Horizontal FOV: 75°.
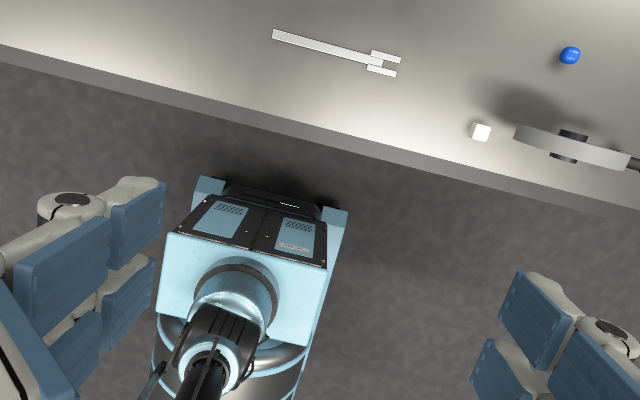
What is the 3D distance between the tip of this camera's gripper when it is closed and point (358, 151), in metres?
0.645

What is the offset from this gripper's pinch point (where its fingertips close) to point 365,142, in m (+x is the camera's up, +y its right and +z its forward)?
(0.137, 0.082, 0.624)

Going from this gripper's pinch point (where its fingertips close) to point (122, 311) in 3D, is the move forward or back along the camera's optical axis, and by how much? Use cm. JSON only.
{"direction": "back", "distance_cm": 2.0}

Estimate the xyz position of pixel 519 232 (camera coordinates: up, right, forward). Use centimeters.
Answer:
(-12.6, 77.3, 160.5)

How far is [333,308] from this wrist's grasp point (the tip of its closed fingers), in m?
1.639

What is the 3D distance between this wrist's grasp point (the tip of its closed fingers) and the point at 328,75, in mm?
641

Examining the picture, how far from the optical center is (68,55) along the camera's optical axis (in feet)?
2.414

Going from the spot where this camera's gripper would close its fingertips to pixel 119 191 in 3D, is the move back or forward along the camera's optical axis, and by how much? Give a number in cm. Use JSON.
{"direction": "back", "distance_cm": 2.8}

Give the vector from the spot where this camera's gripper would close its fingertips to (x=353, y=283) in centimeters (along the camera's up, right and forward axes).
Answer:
(-31.0, 13.4, 154.5)

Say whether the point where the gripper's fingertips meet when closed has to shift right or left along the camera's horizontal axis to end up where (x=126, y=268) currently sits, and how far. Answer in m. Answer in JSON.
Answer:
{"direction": "left", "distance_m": 0.065}

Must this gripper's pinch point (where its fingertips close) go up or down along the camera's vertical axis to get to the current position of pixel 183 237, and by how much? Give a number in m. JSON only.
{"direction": "down", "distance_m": 0.059}

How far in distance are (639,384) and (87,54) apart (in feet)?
2.813

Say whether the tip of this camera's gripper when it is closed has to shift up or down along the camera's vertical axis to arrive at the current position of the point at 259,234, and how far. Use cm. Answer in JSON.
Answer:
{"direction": "down", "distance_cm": 6.2}

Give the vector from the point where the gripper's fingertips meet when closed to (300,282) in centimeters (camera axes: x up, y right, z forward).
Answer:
(-17.1, -5.1, 86.9)

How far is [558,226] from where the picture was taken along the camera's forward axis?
5.228ft

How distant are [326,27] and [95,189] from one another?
1269 mm

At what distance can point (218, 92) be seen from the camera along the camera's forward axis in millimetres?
749

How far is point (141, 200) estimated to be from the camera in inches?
4.67

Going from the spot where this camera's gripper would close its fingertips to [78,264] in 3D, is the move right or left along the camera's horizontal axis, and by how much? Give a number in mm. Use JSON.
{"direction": "left", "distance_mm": 57}

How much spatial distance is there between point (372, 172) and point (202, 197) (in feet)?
2.034
